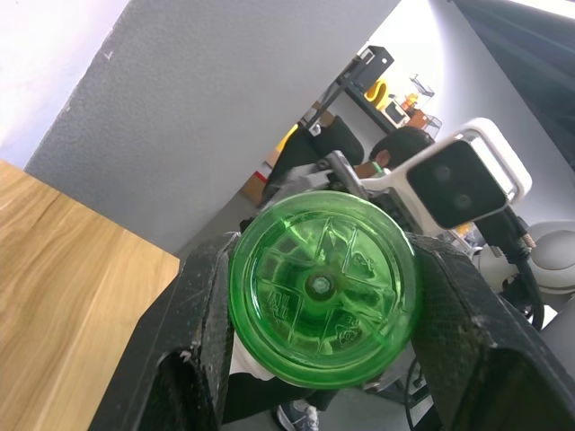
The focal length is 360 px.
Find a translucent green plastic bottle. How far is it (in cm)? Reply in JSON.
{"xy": [324, 295], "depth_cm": 8.5}
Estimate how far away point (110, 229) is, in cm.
52.4
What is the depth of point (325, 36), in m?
0.711
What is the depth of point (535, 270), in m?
0.285
